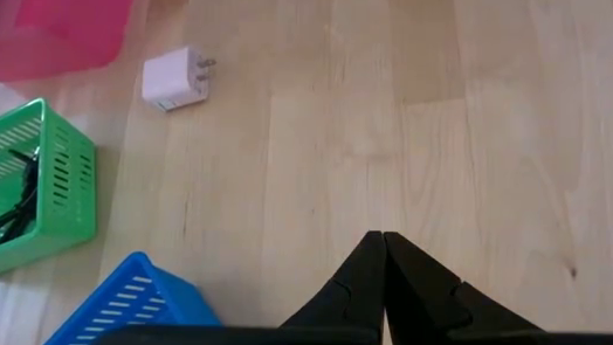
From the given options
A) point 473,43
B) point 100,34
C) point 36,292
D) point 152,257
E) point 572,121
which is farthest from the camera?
point 100,34

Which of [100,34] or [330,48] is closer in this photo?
[330,48]

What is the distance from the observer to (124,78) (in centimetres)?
36.5

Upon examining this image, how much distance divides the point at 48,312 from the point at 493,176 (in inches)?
13.34

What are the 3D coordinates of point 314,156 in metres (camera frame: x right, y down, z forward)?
(0.006, -0.011, 0.267)

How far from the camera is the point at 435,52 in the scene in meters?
0.260

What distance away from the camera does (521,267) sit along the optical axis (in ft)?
0.649

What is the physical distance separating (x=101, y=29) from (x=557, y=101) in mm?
377

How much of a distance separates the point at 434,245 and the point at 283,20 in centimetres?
21.9

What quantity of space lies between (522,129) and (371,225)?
11.0 centimetres

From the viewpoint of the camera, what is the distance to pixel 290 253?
24.9 centimetres

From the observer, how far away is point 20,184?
0.364 meters

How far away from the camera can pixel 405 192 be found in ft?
0.771

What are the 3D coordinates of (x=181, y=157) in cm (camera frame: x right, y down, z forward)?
(-9.8, -1.2, 30.9)

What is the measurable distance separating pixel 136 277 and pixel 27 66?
28.1 cm

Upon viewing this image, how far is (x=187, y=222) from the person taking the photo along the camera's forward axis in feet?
0.936

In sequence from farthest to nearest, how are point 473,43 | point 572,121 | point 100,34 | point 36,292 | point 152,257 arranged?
point 100,34, point 36,292, point 152,257, point 473,43, point 572,121

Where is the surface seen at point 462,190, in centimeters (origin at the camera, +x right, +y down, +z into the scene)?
(9.5, 1.1, 22.3)

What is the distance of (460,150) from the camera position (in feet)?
0.760

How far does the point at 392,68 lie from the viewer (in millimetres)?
268

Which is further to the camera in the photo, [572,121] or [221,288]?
[221,288]

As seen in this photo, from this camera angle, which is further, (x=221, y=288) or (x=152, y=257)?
(x=152, y=257)

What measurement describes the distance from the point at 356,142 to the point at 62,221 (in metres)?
0.217
